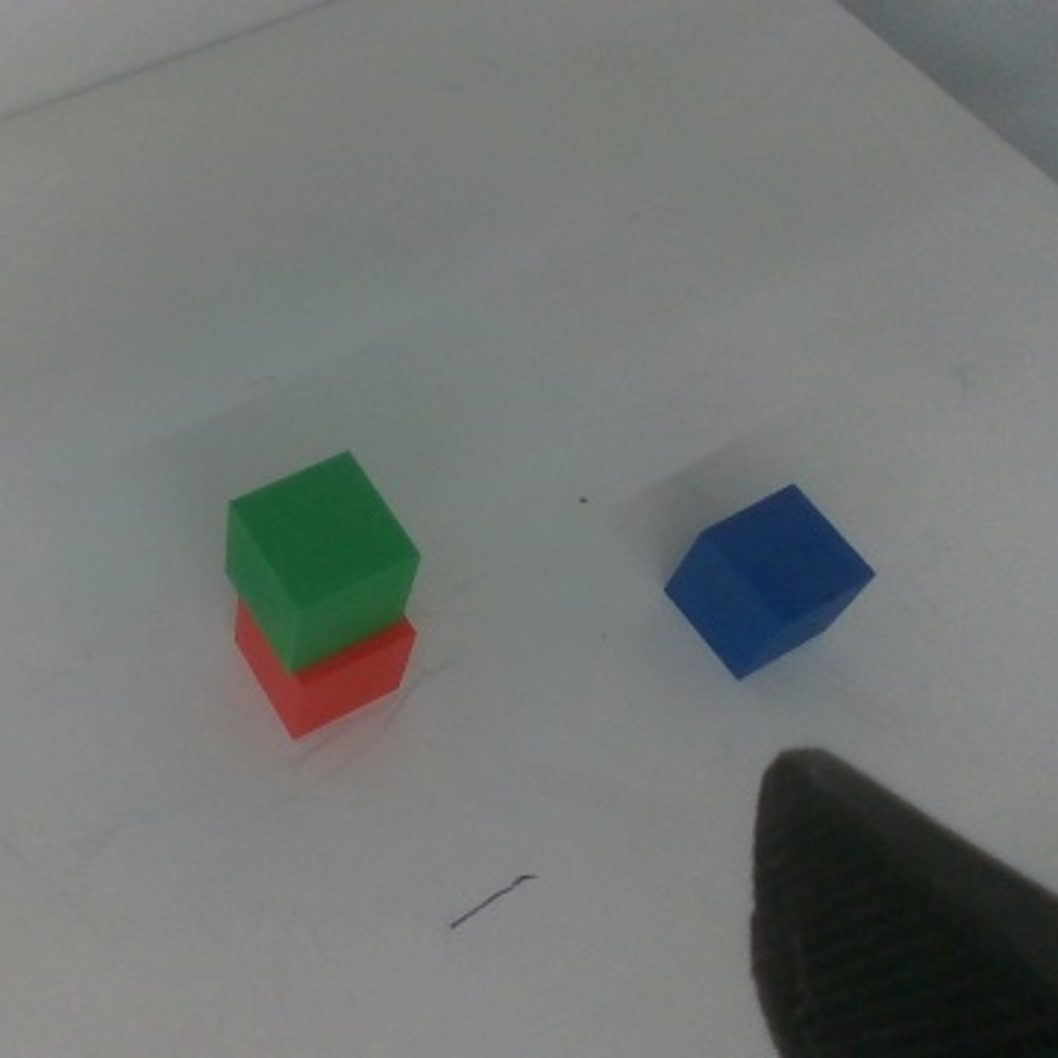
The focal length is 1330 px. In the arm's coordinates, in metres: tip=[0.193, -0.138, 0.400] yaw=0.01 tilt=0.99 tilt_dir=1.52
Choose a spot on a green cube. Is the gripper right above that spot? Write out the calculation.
Green cube: at (324, 551)
Going straight down, the gripper lands: below the picture
Offset right in the picture ~ 0.018 m
Offset up in the picture ~ 0.206 m
Picture right, in the arm's axes = (cos(yaw), sin(yaw)) = (cos(0.01), sin(0.01)) = (1.000, 0.010)
Picture up, in the arm's axes = (-sin(yaw), cos(yaw)) = (-0.010, 1.000)
Move = offset right * picture right + offset up * picture up = 0.018 * (1.000, 0.010) + 0.206 * (-0.010, 1.000) = (0.016, 0.206) m
New position = tip + move = (0.193, -0.138) + (0.016, 0.206) = (0.209, 0.068) m
Length of the move = sqrt(0.016**2 + 0.206**2) = 0.207 m
Lined up (within 0.02 m)? 0.207 >= 0.02, so no
